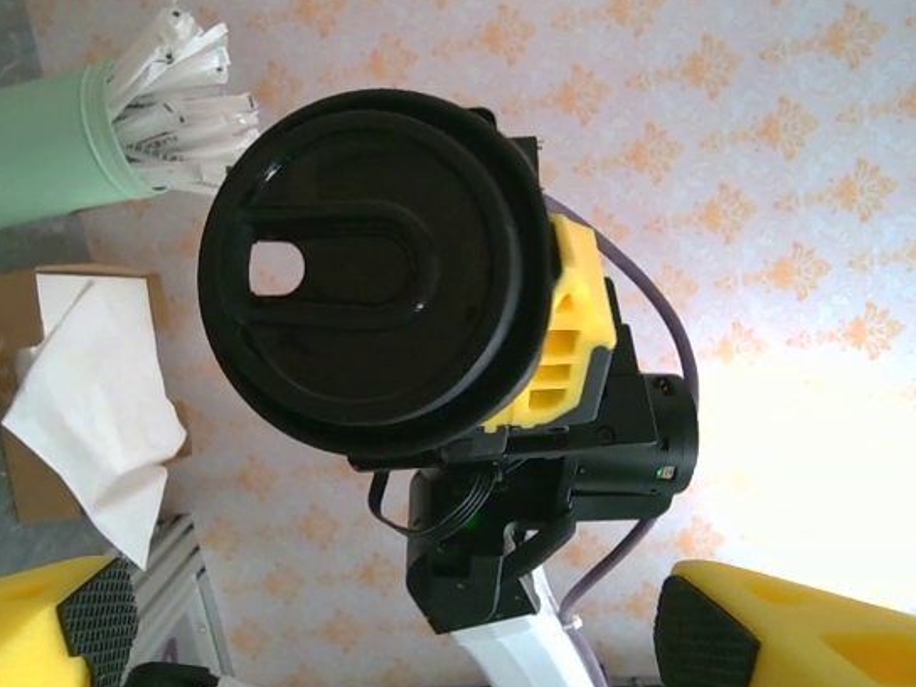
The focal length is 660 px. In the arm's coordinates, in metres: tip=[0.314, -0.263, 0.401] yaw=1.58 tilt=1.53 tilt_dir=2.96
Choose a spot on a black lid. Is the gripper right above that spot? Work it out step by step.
Black lid: at (367, 255)
Spot straight below the gripper: left of the picture
Gap right in the picture ≈ -0.008 m (measured in the arm's xy plane; from this camera angle, the point appears right of the landing spot)
Gap up in the picture ≈ 0.081 m
Picture right, in the arm's axes = (cos(yaw), sin(yaw)) = (cos(1.58), sin(1.58)) = (-0.009, 1.000)
Picture up, in the arm's axes = (-sin(yaw), cos(yaw)) = (-1.000, -0.009)
Move = gap right × picture right + gap up × picture up = -0.008 × (-0.009, 1.000) + 0.081 × (-1.000, -0.009) = (-0.081, -0.009) m
New position = tip + move = (0.314, -0.263) + (-0.081, -0.009) = (0.233, -0.272) m
Length of the move = √((-0.081)² + (-0.009)²) = 0.081 m
Lined up (within 0.02 m)? 0.081 ≥ 0.02, so no
